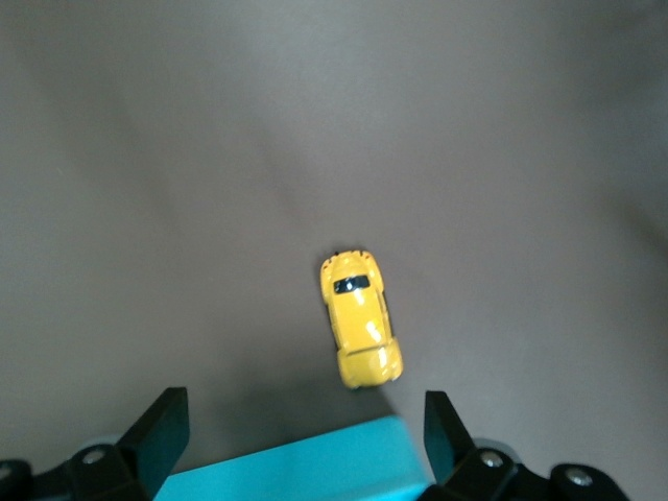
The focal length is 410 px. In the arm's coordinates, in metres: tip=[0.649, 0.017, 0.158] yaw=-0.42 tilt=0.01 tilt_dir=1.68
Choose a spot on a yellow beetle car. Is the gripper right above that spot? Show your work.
Yellow beetle car: pixel (360, 318)
Spot straight below the gripper: (322, 306)
Error right in the picture ≈ 0.029 m
Error up in the picture ≈ -0.003 m
Picture right, in the arm's axes = (cos(yaw), sin(yaw)) = (cos(-0.42), sin(-0.42)) = (0.913, -0.408)
Picture up, in the arm's axes = (-sin(yaw), cos(yaw)) = (0.408, 0.913)
Move = error right * picture right + error up * picture up = 0.029 * (0.913, -0.408) + (-0.003) * (0.408, 0.913) = (0.025, -0.015) m
Goal = tip + move = (0.649, 0.017) + (0.025, -0.015) = (0.674, 0.002) m
Distance to move = sqrt(0.025^2 + (-0.015)^2) = 0.029 m
Lined up (within 0.02 m)? 0.029 >= 0.02, so no
